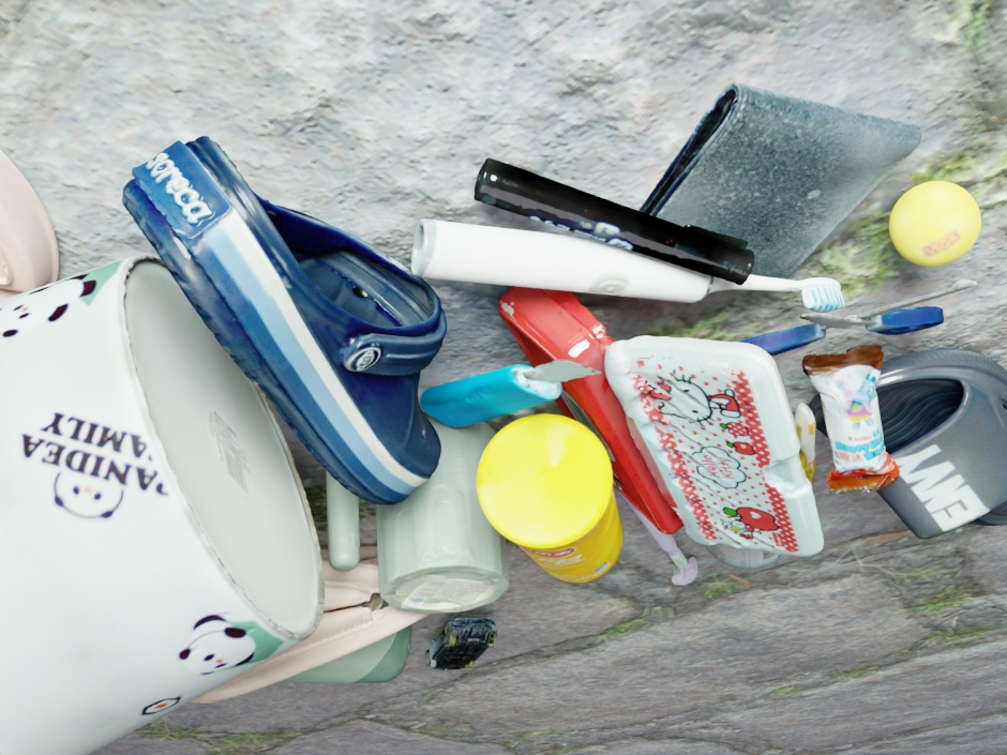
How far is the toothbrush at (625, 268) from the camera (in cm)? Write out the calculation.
Edge pixels: (412, 246), (843, 298)
Actual size across the view ≈ 20.7 cm
Size in the image = √((843 − 412)² + (298 − 246)²) = 434 px
Focal length ≈ 980 px
Depth = focal length × actual size ÷ size in the image = 980 × 20.7 ÷ 434 = 46.7 cm
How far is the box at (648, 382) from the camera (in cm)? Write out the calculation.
Edge pixels: (566, 291), (761, 565)
Actual size across the view ≈ 18.1 cm
Size in the image = √((761 − 566)² + (565 − 291)²) = 336 px
Depth = focal length × actual size ÷ size in the image = 980 × 18.1 ÷ 336 = 52.8 cm
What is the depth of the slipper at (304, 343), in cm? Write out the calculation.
Edge pixels: (169, 146), (436, 469)
Actual size across the view ≈ 19.4 cm
Size in the image = √((436 − 169)² + (469 − 146)²) = 419 px
Depth = focal length × actual size ÷ size in the image = 980 × 19.4 ÷ 419 = 45.4 cm
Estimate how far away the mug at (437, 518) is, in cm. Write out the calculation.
Edge pixels: (433, 421), (433, 613)
Actual size across the view ≈ 11.9 cm
Size in the image = 613 − 421 = 192 px
Depth = focal length × actual size ÷ size in the image = 980 × 11.9 ÷ 192 = 60.7 cm
